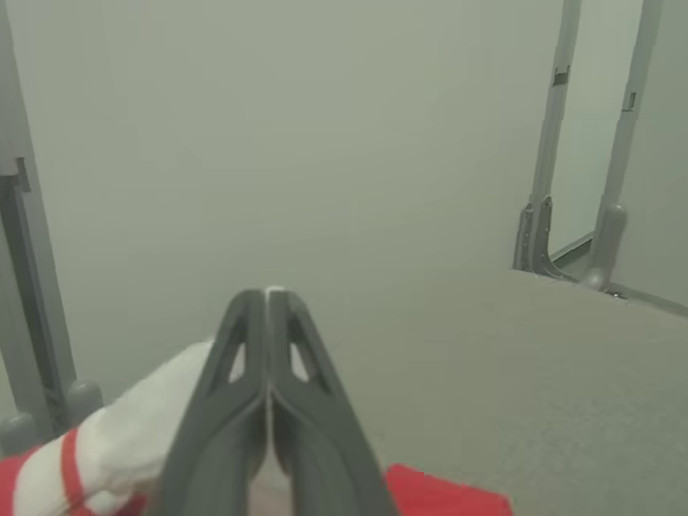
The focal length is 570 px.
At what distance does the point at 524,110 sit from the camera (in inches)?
43.54

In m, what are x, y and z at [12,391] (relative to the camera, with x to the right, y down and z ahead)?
(-0.341, 0.138, 0.545)

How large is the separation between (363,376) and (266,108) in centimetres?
37.4

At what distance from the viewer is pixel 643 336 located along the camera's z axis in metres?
0.497

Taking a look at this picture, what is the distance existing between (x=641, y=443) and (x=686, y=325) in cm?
19.7

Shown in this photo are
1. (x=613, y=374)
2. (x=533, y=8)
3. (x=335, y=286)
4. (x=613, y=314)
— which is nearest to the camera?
(x=613, y=374)

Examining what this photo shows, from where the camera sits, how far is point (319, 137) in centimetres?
74.5

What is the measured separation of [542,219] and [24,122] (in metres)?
1.080

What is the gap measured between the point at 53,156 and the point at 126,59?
11.8 centimetres

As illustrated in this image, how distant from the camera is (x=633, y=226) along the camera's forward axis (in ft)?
3.867

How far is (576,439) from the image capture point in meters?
0.367

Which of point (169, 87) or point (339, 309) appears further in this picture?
point (339, 309)

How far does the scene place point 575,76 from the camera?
1.199 meters

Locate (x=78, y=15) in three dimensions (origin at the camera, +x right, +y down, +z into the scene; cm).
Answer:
(-24.0, -22.0, 48.9)

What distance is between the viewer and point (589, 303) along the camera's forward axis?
55.7cm

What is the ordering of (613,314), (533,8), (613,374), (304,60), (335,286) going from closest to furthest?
(613,374) → (613,314) → (304,60) → (335,286) → (533,8)

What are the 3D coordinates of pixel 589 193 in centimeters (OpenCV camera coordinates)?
(58.7, -15.4, 144.3)

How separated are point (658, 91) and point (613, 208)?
0.775 ft

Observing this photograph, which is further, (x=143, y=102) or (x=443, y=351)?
(x=143, y=102)

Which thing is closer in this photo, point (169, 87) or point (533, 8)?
point (169, 87)

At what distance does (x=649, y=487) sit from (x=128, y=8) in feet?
1.822

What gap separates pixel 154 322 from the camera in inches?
25.49

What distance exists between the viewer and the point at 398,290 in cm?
98.9
